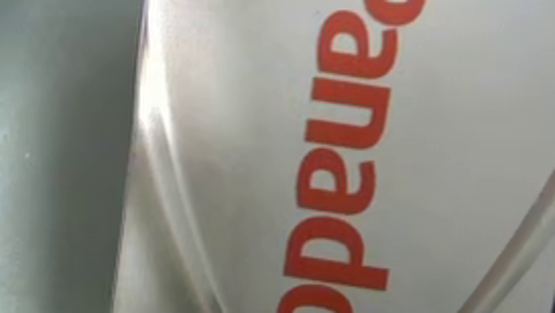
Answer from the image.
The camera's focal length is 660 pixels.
Q: how far the Panadol box seen at 354,181 from the spot at pixel 411,94
Tell me briefly.
A: Approximately 11 millimetres.
Q: Find the real distance, not the image one, between the spot at pixel 391,192 and the spot at pixel 492,220. Tell me briefly.
A: roughly 11 millimetres
Q: How much distance separates the camera from the spot at pixel 391,192? Tell me briefly.
A: It's 70 millimetres away.
Q: So how far away from us is the Panadol box seen at 354,181 in this picture? Tell me briefly.
A: 70 millimetres.
